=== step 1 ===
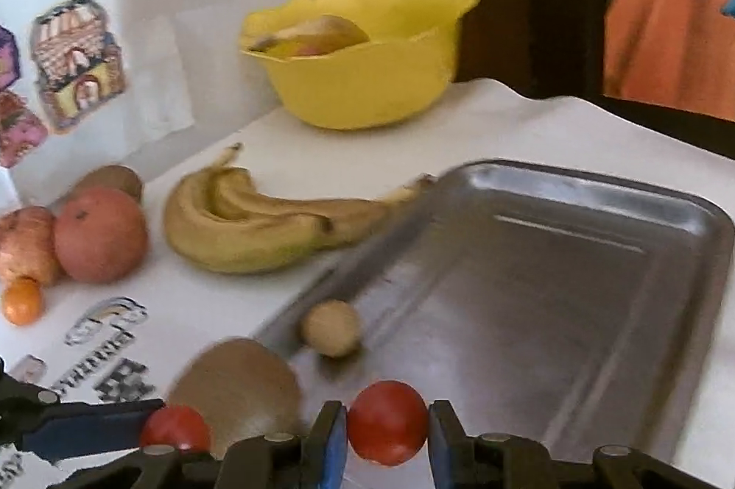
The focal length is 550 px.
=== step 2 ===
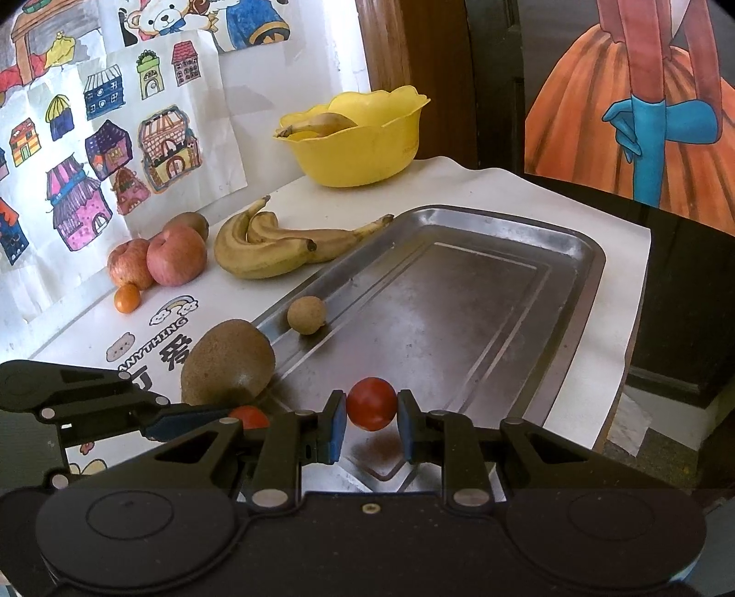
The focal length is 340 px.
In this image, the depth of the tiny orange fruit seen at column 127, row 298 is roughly 306 mm.
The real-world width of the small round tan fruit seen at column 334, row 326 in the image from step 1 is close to 30 mm.
